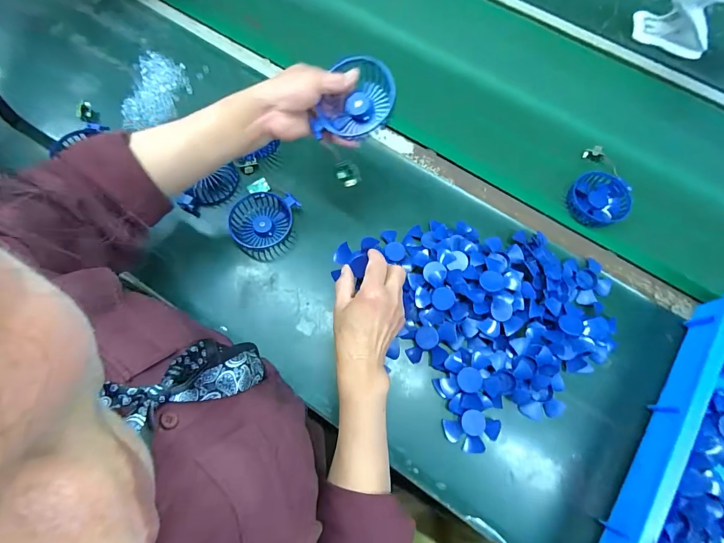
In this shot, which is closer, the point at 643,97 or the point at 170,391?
the point at 170,391

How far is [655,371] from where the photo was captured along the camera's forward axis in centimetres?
50.3

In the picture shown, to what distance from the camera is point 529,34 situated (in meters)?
0.699

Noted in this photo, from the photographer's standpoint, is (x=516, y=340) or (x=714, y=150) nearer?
(x=516, y=340)

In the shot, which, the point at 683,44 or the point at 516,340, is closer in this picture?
the point at 516,340

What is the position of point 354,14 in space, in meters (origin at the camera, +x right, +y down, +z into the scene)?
(-0.015, -0.513, 0.707)

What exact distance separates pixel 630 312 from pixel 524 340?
19.4cm

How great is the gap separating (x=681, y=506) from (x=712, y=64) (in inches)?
30.83

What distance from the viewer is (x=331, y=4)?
2.321 feet

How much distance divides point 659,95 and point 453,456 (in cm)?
74.0

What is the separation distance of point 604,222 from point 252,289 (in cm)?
54.3

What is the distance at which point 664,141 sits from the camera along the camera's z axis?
2.069 ft

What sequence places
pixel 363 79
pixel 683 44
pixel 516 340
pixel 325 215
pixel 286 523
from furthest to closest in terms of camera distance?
pixel 683 44, pixel 325 215, pixel 516 340, pixel 363 79, pixel 286 523

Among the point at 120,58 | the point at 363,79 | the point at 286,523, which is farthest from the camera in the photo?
the point at 120,58

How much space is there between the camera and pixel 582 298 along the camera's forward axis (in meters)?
0.517

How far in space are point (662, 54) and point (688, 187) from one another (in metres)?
0.290

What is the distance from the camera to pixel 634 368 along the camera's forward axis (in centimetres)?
50.9

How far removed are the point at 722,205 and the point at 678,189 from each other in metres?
0.068

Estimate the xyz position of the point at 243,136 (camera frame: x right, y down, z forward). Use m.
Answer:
(-0.131, -0.150, 0.393)

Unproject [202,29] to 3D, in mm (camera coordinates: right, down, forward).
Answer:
(-297, -452, 662)

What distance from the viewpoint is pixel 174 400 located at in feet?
0.874

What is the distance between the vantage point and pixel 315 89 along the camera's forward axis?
0.381 m

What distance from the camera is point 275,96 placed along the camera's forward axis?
375mm
